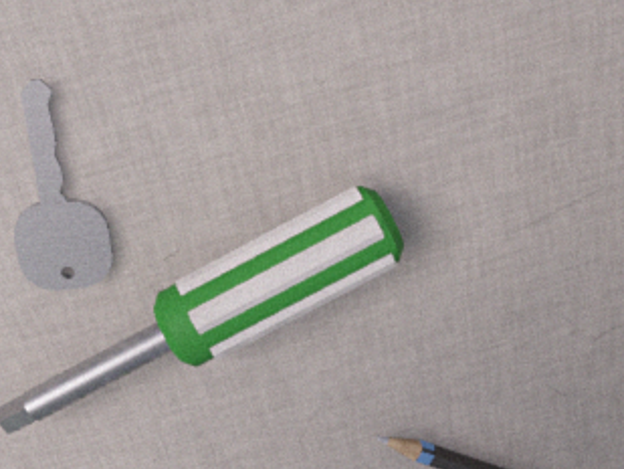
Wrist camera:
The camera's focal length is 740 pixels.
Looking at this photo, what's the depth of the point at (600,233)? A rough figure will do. 251mm
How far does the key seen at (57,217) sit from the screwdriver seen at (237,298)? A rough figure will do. 57mm
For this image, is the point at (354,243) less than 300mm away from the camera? yes
